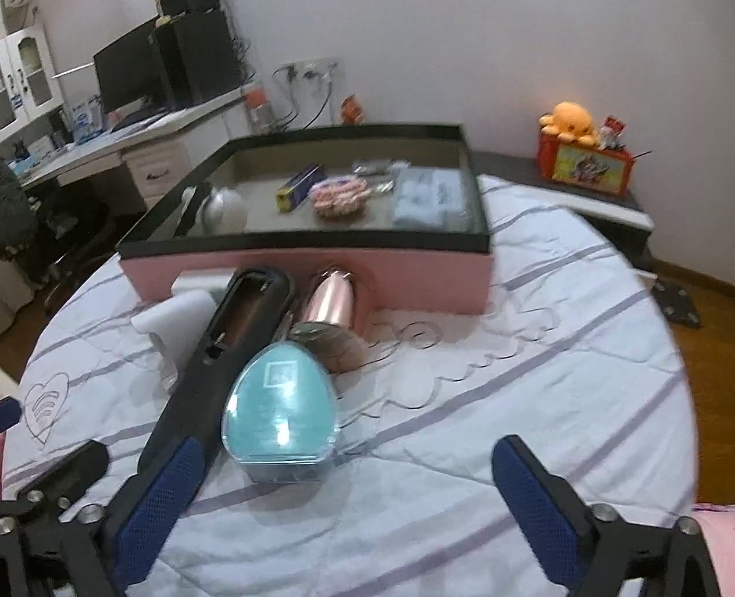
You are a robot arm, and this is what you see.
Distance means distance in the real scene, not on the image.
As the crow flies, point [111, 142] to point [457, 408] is 149.3 cm.
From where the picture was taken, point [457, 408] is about 17.6 cm away.
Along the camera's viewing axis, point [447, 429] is 16.8 cm out.
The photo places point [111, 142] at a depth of 102.7 cm.
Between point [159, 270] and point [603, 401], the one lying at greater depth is point [159, 270].
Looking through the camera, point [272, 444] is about 14.0 cm away.
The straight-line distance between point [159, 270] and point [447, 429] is 23.1 cm.
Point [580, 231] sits 28.8 cm from the camera.
